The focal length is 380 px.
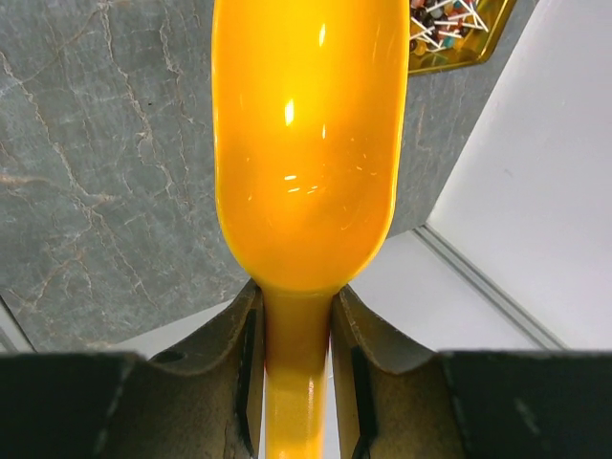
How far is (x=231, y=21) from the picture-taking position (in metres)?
0.100

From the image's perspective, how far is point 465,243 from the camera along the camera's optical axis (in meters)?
0.774

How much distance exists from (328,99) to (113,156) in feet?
0.952

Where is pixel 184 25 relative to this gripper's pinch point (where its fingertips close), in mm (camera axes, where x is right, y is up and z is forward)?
(-93, 183, 145)

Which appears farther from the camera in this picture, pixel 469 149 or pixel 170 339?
pixel 469 149

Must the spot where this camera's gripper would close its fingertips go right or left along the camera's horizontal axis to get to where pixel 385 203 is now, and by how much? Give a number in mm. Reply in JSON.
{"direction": "right", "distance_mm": 27}

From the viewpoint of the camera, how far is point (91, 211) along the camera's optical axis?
0.355m

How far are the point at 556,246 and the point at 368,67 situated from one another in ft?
2.190

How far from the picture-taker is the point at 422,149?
60.4 cm

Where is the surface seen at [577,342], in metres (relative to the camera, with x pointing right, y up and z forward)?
(0.473, -0.195, 0.641)

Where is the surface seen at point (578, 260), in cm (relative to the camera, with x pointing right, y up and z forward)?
(44.7, -4.9, 60.5)

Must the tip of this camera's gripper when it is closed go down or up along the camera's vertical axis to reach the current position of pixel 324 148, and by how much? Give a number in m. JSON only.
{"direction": "up", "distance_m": 0.044}

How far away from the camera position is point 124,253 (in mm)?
410

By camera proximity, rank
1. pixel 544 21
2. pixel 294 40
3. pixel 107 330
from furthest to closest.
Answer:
pixel 544 21 → pixel 107 330 → pixel 294 40

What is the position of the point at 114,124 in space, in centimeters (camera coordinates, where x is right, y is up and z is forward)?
(-16.1, 9.0, 31.4)

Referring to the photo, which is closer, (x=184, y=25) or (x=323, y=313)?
(x=323, y=313)

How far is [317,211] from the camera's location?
0.369 feet

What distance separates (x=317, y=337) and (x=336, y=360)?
12mm

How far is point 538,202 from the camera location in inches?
24.78

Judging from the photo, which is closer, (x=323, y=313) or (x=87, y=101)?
(x=323, y=313)

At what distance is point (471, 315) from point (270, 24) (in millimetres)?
721

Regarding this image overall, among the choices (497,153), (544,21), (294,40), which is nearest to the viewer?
(294,40)

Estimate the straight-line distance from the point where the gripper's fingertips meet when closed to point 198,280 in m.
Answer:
0.391

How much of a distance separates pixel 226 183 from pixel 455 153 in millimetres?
647

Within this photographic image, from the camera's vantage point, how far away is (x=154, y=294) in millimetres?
478

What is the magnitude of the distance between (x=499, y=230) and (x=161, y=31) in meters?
0.656

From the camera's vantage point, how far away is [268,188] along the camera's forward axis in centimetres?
11.1
